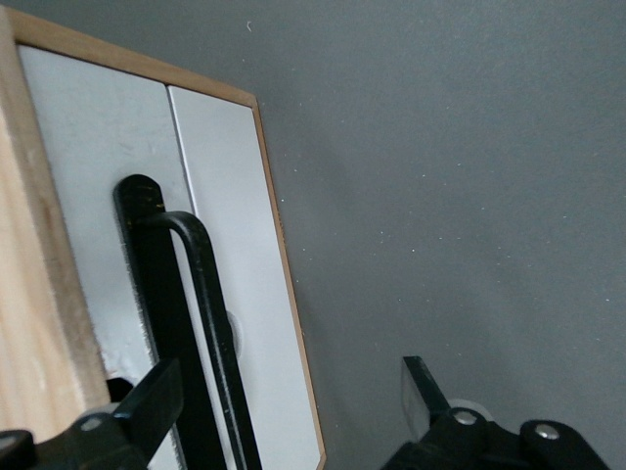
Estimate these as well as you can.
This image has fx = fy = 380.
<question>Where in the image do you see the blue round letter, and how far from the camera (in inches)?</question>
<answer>no blue round letter visible</answer>
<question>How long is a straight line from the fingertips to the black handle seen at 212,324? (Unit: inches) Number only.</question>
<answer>1.9</answer>
